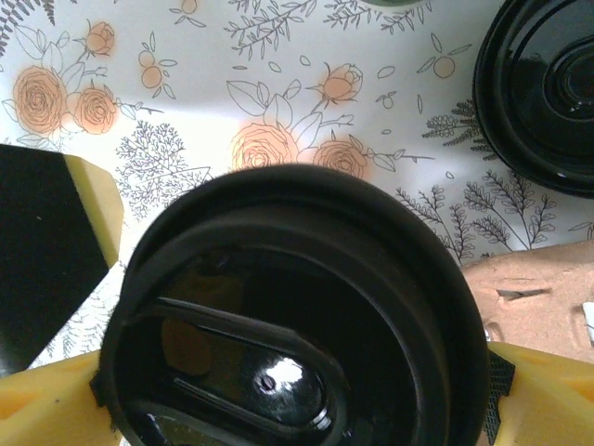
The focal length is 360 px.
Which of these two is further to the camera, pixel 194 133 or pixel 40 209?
pixel 194 133

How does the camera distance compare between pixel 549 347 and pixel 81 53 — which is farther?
pixel 81 53

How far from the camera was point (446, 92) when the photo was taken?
0.164 meters

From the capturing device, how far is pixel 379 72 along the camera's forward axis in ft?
0.558

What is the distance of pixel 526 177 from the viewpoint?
13.7 cm

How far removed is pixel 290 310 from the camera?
0.238 feet

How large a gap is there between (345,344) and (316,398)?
0.049ft

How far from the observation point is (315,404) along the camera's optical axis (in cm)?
7.7

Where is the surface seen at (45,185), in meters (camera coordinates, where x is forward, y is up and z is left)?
(0.093, 0.010, 0.066)

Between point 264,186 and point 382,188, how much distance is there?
0.366 feet

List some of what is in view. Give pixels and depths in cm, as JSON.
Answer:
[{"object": "black lid", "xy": [298, 307], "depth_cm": 7.2}]

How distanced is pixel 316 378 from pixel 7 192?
83 mm

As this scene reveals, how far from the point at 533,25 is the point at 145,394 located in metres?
0.175

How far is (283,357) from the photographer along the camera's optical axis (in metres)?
0.074

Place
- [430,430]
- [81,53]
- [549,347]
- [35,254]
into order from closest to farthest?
[430,430]
[35,254]
[549,347]
[81,53]

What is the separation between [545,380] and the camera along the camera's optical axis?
0.070 meters

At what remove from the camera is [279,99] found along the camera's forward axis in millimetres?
184

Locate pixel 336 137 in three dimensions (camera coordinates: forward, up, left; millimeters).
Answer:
(180, 42, -18)
